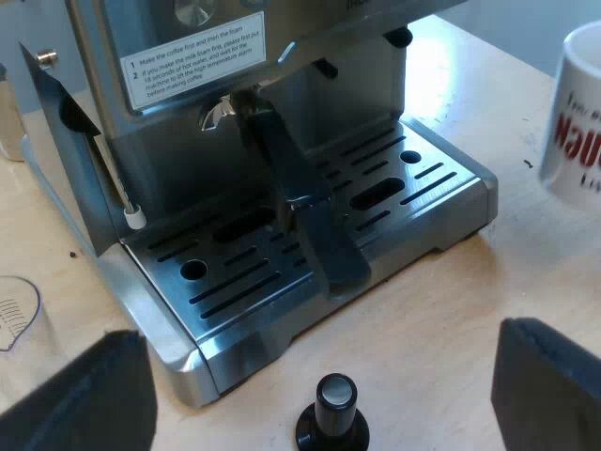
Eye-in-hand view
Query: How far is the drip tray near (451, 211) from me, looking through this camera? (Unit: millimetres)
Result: 476 mm
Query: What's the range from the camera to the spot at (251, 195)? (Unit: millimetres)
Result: 470 mm
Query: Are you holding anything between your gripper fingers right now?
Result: No, nothing is gripped.
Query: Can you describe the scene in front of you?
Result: A metal espresso machine with a slotted drip tray and a black-handled portafilter stands on a light wooden surface. A white mug with red lettering is partly visible on the right, and part of a clear container with markings is on the left. A small black object with a round base and an upright post sits in front of the machine, near my dark gripper fingers.
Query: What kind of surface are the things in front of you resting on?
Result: A light wooden tabletop.
